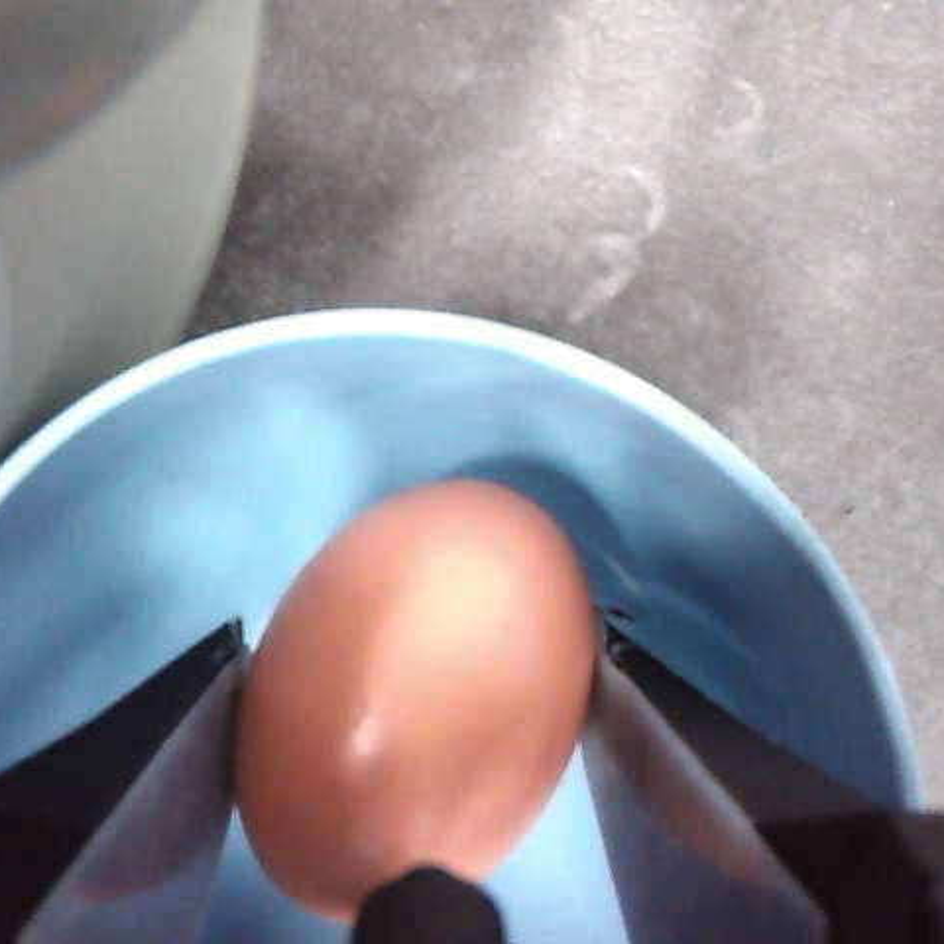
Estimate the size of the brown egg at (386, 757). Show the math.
Physical span ≈ 5.4 cm
Endpoints: (311, 907), (518, 494)
Span in pixels = √((518 - 311)² + (907 - 494)²) = 462 px
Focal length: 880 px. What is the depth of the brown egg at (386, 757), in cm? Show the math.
Depth = focal length · physical span / span in pixels = 880 · 5.4 / 462 = 10.3 cm
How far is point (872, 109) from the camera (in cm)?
15.1
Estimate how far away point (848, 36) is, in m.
0.152
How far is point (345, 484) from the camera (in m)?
0.129
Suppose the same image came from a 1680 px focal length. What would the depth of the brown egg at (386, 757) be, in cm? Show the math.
Depth = focal length · physical span / span in pixels = 1680 · 5.4 / 462 = 19.6 cm
